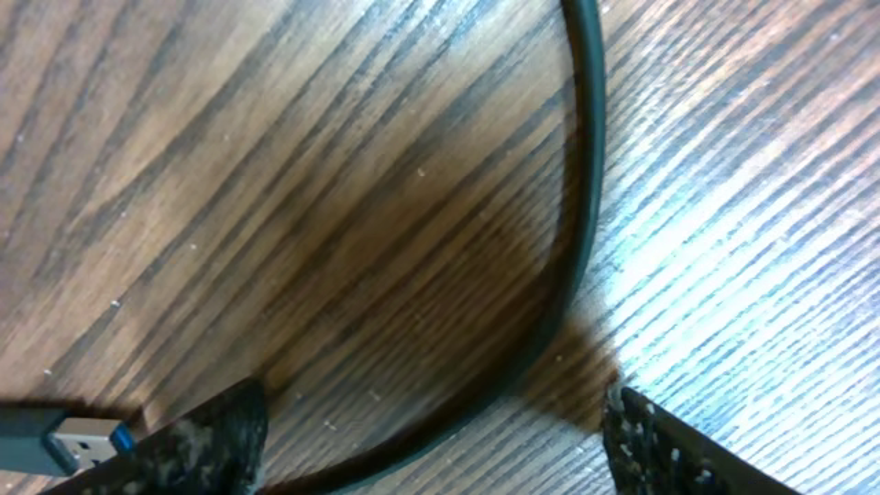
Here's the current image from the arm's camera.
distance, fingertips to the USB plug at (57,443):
81 mm.
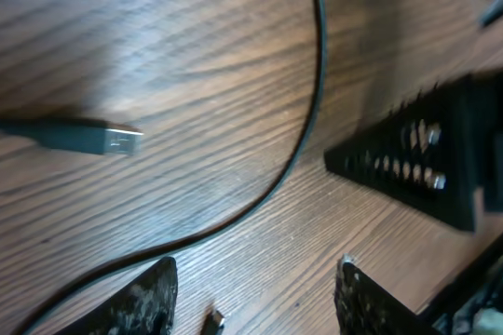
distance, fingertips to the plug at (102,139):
90 mm.
